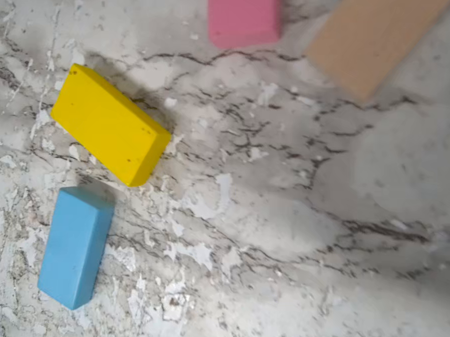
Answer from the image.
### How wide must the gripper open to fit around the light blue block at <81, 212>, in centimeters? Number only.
3.1

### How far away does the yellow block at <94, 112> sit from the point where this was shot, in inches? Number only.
6.6

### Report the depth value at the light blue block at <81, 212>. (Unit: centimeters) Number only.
17.8

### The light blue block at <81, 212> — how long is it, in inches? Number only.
2.4

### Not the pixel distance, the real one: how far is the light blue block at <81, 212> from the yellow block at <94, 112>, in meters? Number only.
0.049

